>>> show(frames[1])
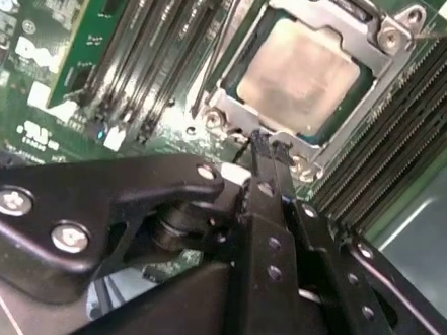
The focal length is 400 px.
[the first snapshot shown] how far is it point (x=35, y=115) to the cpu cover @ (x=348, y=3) 14.9 cm
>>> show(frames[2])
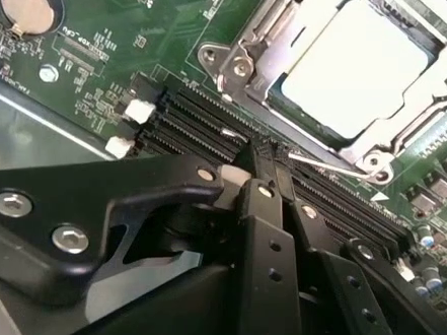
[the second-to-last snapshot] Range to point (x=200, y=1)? 16.7 cm
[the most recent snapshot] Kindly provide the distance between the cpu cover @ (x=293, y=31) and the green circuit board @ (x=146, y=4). 5.6 cm
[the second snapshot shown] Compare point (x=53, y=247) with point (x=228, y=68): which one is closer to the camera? point (x=53, y=247)
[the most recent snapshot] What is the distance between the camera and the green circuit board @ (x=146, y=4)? 15.3 cm
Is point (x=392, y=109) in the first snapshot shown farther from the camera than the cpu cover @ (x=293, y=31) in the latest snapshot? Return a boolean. true
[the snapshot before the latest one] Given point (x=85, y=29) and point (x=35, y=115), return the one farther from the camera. point (x=35, y=115)
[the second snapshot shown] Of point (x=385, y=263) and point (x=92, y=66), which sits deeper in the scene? point (x=92, y=66)
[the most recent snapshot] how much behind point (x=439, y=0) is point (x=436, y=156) 3.4 cm
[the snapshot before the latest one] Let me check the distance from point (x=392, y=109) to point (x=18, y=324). 17.4 cm
